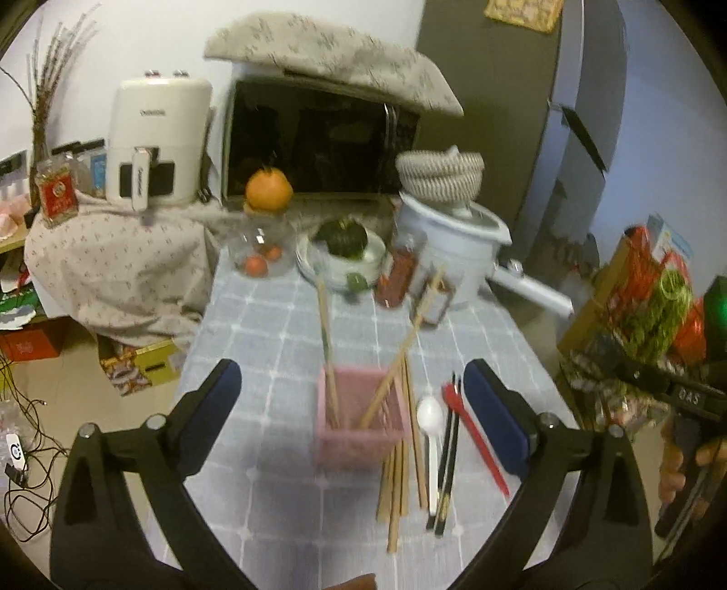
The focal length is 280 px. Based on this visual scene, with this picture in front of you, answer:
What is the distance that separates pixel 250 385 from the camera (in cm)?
31.3

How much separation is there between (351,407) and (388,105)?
595 mm

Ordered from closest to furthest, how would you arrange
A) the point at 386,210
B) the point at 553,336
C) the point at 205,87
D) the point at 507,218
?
the point at 205,87 < the point at 507,218 < the point at 386,210 < the point at 553,336

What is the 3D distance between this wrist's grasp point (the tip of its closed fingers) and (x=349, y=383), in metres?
0.14

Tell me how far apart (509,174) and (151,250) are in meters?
0.84

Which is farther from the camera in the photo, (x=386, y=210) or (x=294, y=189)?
(x=386, y=210)

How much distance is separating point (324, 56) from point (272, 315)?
47.7 cm

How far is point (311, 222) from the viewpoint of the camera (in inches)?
25.31

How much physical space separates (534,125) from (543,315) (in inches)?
42.42

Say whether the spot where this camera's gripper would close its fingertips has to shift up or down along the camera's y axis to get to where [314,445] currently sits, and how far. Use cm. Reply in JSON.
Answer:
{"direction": "down", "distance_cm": 14.0}

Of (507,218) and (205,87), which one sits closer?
(205,87)

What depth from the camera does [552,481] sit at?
1.66 inches

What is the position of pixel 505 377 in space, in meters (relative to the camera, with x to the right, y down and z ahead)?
(0.259, 0.154, 0.399)

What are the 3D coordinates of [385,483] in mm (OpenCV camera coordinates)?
(36, 207, 238)

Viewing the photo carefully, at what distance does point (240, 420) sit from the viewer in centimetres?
27.0

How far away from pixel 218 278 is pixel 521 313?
105.6cm

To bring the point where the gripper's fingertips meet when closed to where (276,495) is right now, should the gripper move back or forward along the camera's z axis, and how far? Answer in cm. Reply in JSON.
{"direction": "forward", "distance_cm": 7.9}

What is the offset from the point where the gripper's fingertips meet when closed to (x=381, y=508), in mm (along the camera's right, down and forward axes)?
(31, 187, 81)

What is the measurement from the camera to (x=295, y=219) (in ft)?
2.00

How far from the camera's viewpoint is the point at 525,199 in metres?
0.57

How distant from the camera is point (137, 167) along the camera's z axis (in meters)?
0.35

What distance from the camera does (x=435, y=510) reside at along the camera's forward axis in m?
0.21

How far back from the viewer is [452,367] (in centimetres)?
40.6

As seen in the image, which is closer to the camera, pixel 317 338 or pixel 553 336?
pixel 317 338

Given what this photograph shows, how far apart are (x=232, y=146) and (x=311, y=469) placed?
1.685 feet

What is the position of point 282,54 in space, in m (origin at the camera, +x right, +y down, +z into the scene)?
(-0.117, -0.394, 0.344)

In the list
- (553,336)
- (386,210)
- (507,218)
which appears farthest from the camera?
(553,336)
